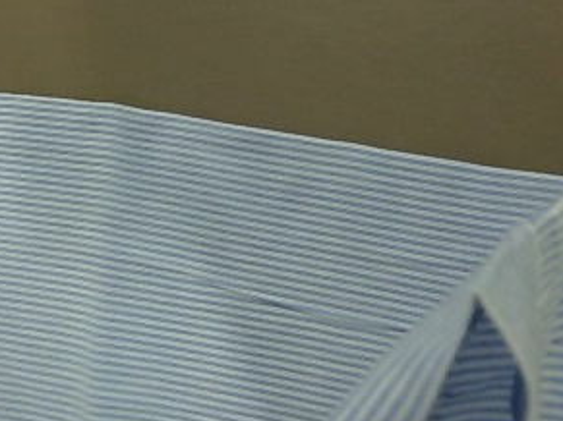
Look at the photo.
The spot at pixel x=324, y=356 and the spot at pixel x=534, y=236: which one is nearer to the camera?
The spot at pixel x=534, y=236 is closest.
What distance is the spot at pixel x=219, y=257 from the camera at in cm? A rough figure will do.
I'd estimate 27cm.
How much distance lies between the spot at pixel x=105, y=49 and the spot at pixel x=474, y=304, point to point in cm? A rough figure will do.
About 14cm apart.
